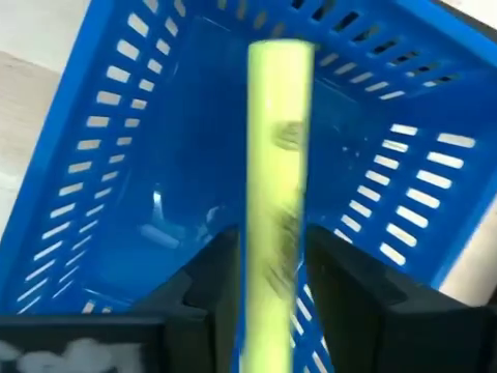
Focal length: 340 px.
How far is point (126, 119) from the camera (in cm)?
12.0
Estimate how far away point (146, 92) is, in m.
0.127
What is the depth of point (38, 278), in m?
0.102
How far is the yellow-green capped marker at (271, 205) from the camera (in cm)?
10.0
